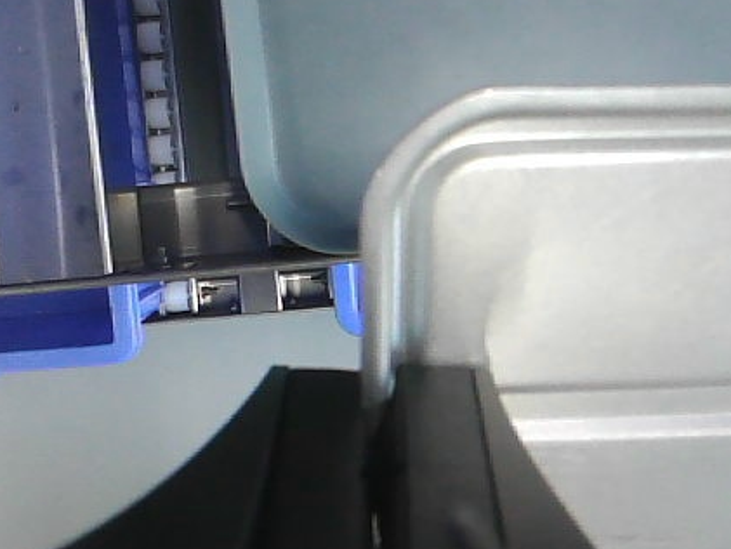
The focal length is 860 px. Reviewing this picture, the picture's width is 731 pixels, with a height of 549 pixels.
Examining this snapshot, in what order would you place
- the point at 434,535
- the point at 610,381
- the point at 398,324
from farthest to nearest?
the point at 610,381 → the point at 398,324 → the point at 434,535

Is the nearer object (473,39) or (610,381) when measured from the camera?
(610,381)

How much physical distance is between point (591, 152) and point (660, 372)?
0.042 metres

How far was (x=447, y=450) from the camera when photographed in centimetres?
9.5

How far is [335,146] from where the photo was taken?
313 millimetres

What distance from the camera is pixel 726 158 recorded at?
0.134 meters

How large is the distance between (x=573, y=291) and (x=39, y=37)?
0.720ft

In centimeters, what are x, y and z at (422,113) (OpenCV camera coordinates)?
(2.1, -5.9, 31.1)

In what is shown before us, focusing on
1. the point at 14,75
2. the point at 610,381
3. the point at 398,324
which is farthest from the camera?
the point at 14,75

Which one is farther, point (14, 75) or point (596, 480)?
point (14, 75)

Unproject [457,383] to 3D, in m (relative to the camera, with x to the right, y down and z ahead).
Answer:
(0.012, 0.014, 0.113)

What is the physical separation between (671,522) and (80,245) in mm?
206

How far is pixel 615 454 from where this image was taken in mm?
153

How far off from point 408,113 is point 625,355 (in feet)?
0.604

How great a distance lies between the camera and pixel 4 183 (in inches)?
11.26

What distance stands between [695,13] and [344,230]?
0.498 feet

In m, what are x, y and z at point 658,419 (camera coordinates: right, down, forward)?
(0.051, 0.025, 0.151)

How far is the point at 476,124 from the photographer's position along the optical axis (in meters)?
0.125

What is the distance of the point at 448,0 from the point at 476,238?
20.4 centimetres

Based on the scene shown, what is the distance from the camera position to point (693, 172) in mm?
135

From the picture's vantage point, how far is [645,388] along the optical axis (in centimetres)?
14.8

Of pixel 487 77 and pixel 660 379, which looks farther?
pixel 487 77

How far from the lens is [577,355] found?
0.142m
